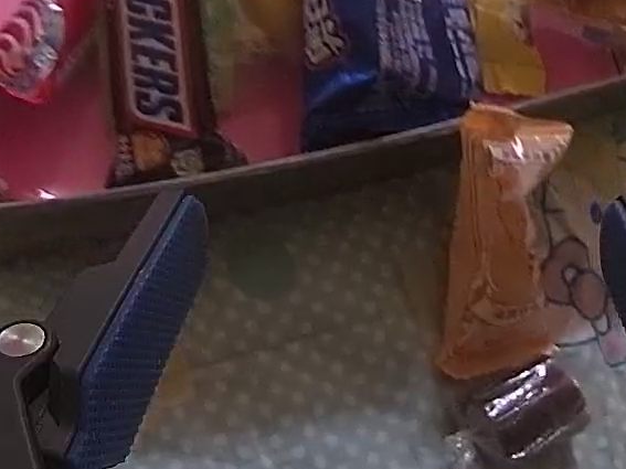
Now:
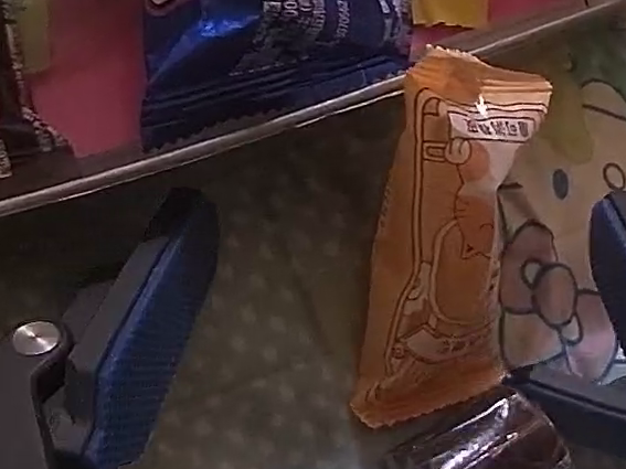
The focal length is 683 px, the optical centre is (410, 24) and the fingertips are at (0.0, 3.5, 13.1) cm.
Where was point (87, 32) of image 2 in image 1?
[262, 80]
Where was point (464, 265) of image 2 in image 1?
[509, 252]
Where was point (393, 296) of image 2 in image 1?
[464, 278]
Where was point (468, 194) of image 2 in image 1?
[505, 199]
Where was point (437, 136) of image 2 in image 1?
[483, 161]
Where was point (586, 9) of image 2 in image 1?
[609, 80]
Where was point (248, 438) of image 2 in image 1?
[347, 369]
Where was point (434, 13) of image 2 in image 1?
[502, 84]
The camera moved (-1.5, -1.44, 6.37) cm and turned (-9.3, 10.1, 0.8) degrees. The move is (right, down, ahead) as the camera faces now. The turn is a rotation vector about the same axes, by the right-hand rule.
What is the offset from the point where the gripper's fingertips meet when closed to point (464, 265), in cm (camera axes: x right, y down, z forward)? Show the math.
Match in image 1: (509, 252)
Lens distortion: small
With the camera's turn undone = (509, 252) rotated by (9.3, -10.1, -0.8) degrees = (388, 132)
Shift in y = 132 - 265 = -133 px
Pixels from centre = 132 - 24 = 108 px
Depth = (focal length * move down - pixels from centre * move ahead) / shift = (683 * (-1.44) - 108 * 6.37) / (-133) = (-983.52 - 687.96) / (-133) = -1671.48 / (-133) = 12.6 cm
Right of the camera ~ 1.0 cm
Down from the camera ~ 4.7 cm
Offset = (right, down, depth) - fingertips = (1.0, 4.7, 12.6) - (0.0, 3.5, 13.1) = (1.0, 1.2, -0.5) cm
If I closed now, would that point be between the fingertips? maybe
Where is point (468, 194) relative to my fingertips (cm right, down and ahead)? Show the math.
Match in image 1: (505, 199)
Lens distortion: small
With the camera's turn undone = (505, 199) rotated by (9.3, -10.1, -0.8) degrees = (384, 83)
Shift in y = 83 - 194 = -111 px
Pixels from centre = 83 - 24 = 59 px
Depth = (focal length * move down - pixels from centre * move ahead) / shift = (683 * (-1.44) - 59 * 6.37) / (-111) = (-983.52 - 375.83) / (-111) = -1359.35 / (-111) = 12.2 cm
Right of the camera = (x - centre x) * depth / focal length = (468 - 410) * 12.2 / 683 = 1.0 cm
Down from the camera = (y - centre y) * depth / focal length = (194 - 24) * 12.2 / 683 = 3.0 cm
Offset = (right, down, depth) - fingertips = (1.0, 3.0, 12.2) - (0.0, 3.5, 13.1) = (1.0, -0.5, -0.9) cm
If I closed now, would that point be between the fingertips? yes
